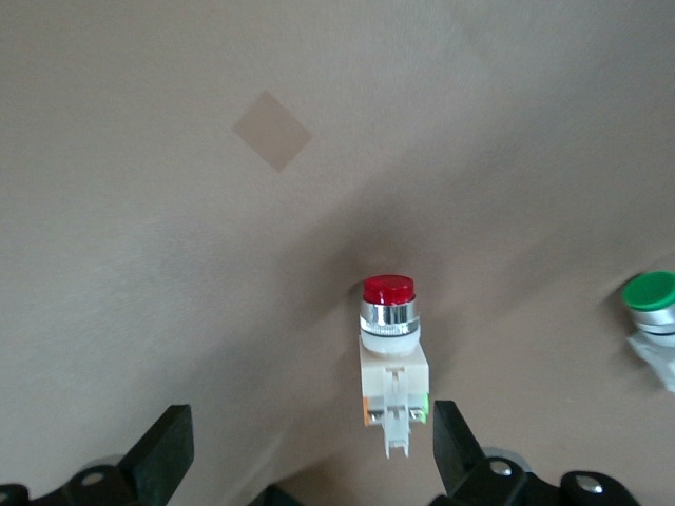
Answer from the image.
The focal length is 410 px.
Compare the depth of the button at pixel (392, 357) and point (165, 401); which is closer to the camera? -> the button at pixel (392, 357)
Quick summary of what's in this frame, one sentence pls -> A red push button and a green push button, each with a metal collar and white body, lie on a beige surface, with black gripper parts along the bottom edge.
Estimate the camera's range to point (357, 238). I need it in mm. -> 199 mm
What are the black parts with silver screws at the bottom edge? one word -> Gripper
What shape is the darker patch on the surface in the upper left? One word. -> Diamond
